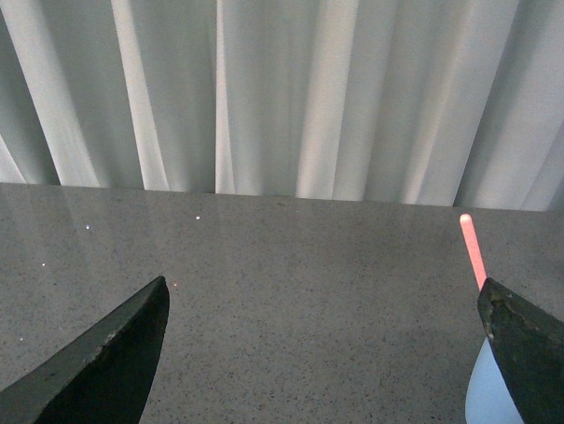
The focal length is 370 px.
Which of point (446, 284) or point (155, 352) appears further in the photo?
point (446, 284)

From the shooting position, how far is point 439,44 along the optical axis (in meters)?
0.536

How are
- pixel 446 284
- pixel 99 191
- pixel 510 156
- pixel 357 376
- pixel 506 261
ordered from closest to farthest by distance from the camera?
pixel 357 376 → pixel 446 284 → pixel 506 261 → pixel 510 156 → pixel 99 191

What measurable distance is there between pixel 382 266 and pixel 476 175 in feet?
0.907

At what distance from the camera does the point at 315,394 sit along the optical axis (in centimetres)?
35.8

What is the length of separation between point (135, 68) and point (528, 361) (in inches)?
23.18

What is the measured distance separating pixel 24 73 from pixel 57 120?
0.080 m

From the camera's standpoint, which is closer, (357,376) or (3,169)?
(357,376)

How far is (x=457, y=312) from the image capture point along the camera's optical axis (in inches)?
17.90

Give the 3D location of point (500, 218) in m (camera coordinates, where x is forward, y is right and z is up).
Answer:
(0.645, 0.383, -0.011)

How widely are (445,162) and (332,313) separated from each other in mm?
341

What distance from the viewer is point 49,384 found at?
0.205ft

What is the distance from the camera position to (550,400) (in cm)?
7.5

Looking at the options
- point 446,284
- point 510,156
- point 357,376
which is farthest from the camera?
point 510,156

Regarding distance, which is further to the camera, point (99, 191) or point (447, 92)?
point (99, 191)

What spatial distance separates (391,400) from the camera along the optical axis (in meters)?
0.355

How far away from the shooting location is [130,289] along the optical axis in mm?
471

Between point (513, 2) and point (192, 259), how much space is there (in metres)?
0.552

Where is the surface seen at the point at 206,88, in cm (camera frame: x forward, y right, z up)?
(60.7, -12.3, 20.1)

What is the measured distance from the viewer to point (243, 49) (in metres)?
0.532

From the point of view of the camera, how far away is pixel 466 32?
502 millimetres

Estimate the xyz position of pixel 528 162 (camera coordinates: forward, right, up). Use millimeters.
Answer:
(609, 409, 81)

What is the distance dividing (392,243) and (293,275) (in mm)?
175
